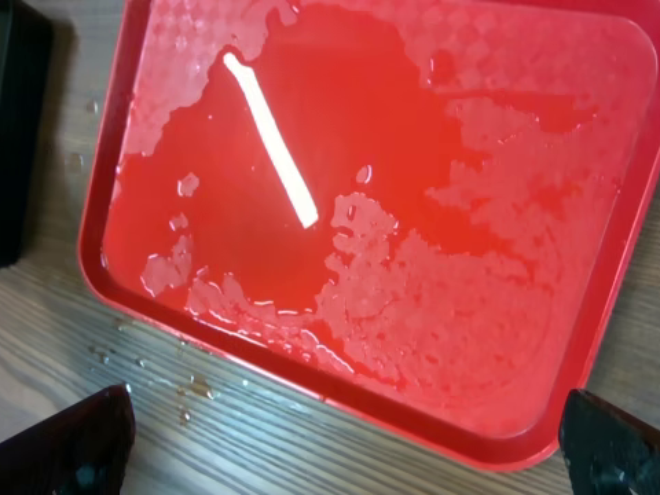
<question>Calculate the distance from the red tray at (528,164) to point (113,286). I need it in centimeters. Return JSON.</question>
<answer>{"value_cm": 35.1}</answer>
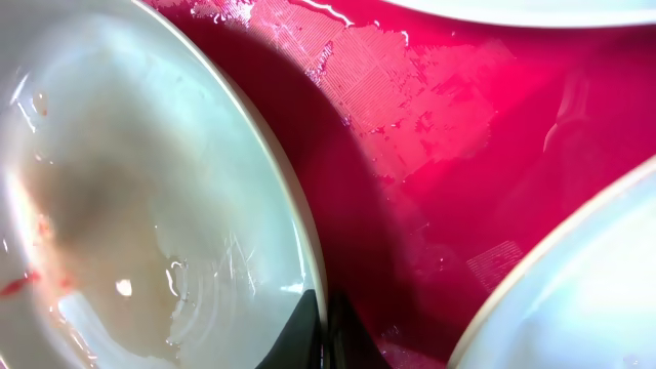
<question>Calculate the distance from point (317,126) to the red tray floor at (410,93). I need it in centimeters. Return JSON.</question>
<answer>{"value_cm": 2.6}</answer>
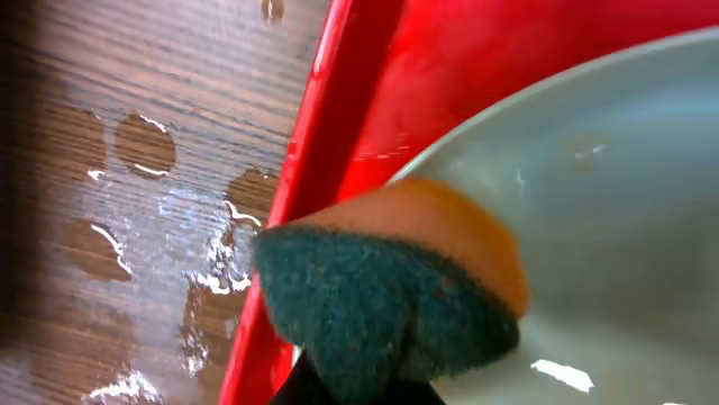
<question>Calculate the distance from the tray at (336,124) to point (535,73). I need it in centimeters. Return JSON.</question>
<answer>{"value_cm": 4.9}</answer>
